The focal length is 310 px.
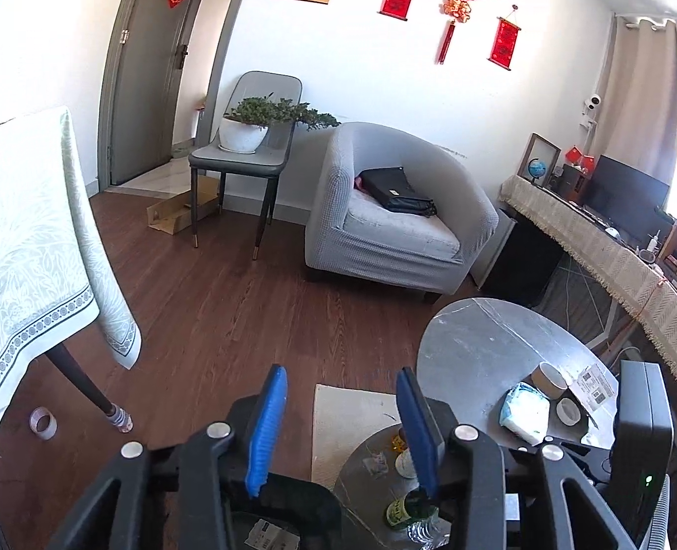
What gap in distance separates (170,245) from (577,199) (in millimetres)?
2296

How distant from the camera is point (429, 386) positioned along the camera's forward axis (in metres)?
0.29

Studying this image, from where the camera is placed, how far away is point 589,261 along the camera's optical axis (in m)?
0.94

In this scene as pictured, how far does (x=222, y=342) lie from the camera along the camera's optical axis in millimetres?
914

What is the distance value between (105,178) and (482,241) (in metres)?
2.32

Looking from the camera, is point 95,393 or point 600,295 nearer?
point 95,393

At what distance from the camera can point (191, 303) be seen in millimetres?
1013

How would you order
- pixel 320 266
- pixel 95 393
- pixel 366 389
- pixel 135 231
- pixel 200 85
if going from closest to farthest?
pixel 95 393 → pixel 366 389 → pixel 320 266 → pixel 135 231 → pixel 200 85

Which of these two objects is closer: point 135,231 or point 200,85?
point 135,231

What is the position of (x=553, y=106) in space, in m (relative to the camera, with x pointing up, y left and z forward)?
(1.059, -1.301, 1.297)

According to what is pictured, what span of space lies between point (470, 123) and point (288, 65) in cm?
102.4

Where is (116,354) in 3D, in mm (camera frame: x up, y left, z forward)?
(-130, 385, 410)

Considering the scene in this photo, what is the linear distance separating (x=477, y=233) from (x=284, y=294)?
0.81 meters

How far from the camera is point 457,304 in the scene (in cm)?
43.6

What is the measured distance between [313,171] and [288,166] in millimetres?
141

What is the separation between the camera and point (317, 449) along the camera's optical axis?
69.1 centimetres

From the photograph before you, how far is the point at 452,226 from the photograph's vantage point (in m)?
1.24

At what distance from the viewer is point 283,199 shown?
1684mm

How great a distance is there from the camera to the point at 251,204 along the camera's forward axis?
1702 mm

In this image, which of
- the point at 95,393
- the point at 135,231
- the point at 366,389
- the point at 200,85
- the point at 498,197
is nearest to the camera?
the point at 95,393

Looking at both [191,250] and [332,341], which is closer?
[332,341]

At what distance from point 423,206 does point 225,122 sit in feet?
3.08

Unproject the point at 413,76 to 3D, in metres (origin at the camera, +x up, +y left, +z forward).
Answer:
(1.046, -0.383, 1.314)
